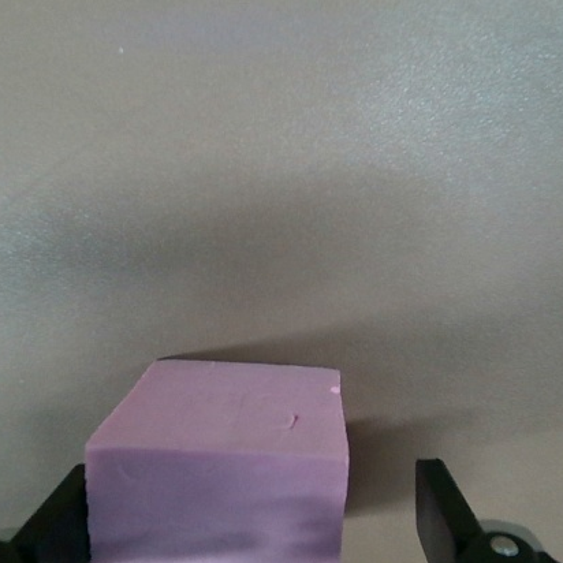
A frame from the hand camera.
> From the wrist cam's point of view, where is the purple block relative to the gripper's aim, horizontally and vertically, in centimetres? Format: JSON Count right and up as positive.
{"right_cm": -0.7, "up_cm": 2.2}
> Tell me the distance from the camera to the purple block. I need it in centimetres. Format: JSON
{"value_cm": 12.1}
